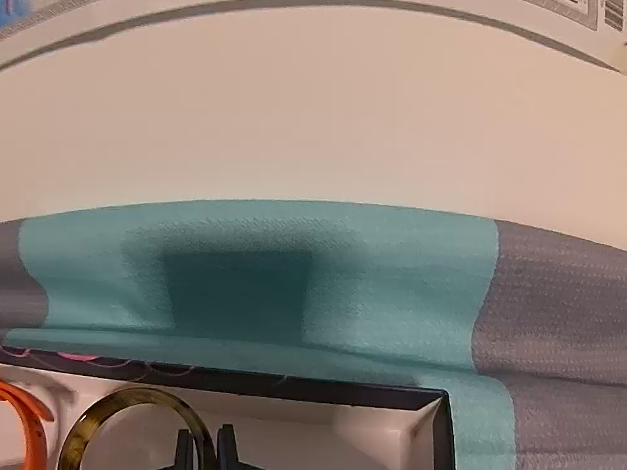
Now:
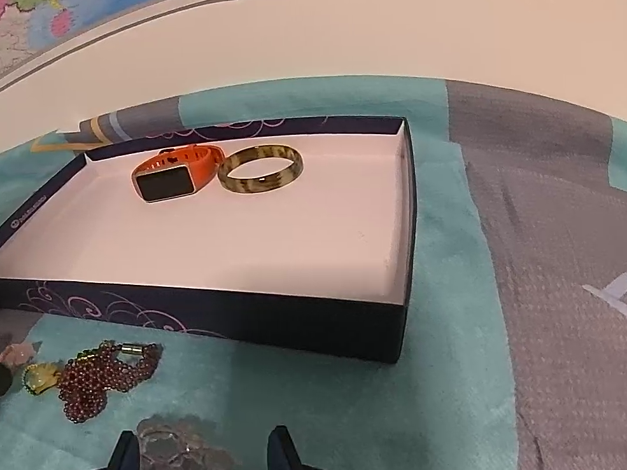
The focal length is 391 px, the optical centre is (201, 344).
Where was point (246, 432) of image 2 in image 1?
out of view
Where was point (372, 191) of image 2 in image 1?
out of view
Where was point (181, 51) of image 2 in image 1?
[11, 146]
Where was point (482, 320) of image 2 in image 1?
out of view
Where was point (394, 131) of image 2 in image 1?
[414, 404]
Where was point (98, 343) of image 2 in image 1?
out of view
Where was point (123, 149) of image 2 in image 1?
out of view
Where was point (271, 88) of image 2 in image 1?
[169, 223]
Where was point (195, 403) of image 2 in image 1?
out of view
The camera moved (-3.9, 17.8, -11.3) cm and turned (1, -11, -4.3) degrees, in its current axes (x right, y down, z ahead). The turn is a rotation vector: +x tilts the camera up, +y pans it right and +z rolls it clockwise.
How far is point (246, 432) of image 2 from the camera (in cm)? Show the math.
In image 1: out of view, so can't triangulate
Depth ≈ 14.3 cm
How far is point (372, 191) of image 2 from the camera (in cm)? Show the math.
In image 1: out of view, so can't triangulate
Depth ≈ 21.2 cm
